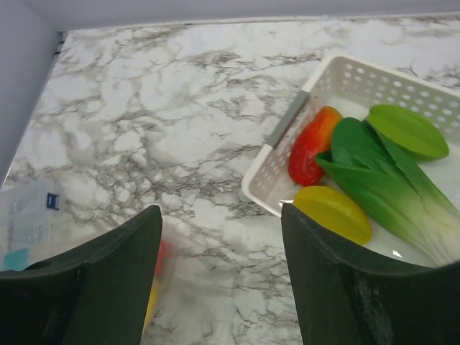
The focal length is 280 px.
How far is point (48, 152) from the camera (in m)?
0.551
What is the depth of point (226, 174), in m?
0.427
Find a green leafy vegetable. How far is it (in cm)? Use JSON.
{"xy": [368, 165], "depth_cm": 29.6}
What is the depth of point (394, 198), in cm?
27.7
